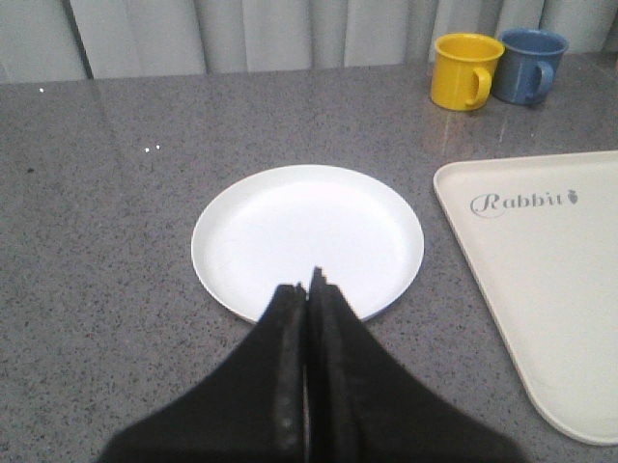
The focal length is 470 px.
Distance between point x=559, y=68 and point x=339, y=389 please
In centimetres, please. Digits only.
69.1
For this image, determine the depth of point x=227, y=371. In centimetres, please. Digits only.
7.7
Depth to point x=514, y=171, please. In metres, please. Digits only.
0.463
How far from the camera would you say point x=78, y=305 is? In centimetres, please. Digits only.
35.8
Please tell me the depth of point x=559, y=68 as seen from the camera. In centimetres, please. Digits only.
64.1
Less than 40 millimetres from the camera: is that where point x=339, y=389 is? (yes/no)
no
